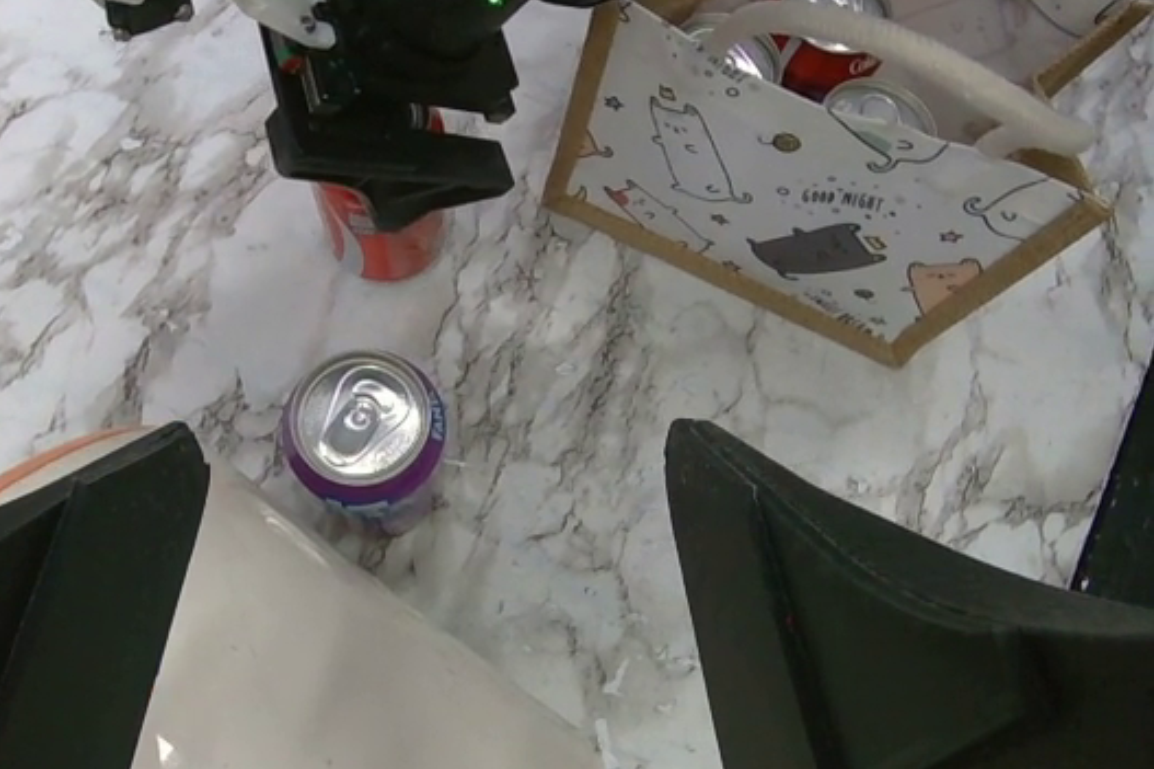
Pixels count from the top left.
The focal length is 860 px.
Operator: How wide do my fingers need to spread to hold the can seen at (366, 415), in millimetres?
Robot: Roughly 64 millimetres.
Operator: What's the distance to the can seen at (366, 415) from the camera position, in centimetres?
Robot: The depth is 33.2 centimetres.
